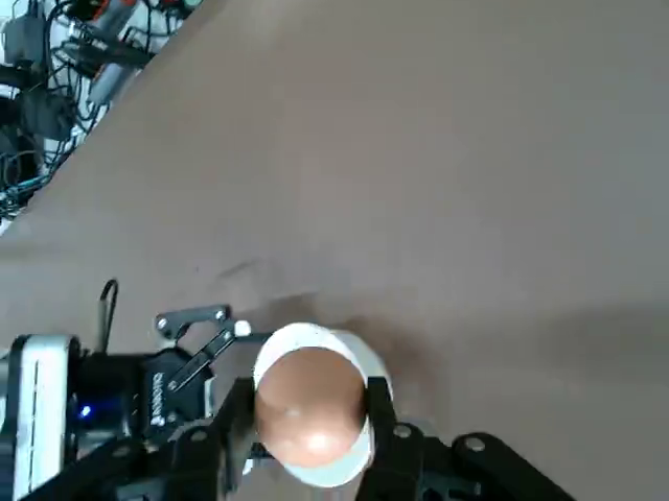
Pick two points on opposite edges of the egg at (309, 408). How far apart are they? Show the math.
Real span ≈ 4.2 cm
Edge pixels: (309, 348), (309, 467)
Apparent span = 467 - 348 = 119 px
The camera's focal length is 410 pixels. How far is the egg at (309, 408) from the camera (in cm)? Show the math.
Distance = focal length · real span / apparent span = 410 · 4.2 / 119 = 14.5 cm
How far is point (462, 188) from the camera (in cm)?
27.9
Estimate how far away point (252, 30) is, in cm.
41.5
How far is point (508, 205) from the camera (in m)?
0.26
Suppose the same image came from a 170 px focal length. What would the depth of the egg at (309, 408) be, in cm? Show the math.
Distance = focal length · real span / apparent span = 170 · 4.2 / 119 = 6.0 cm
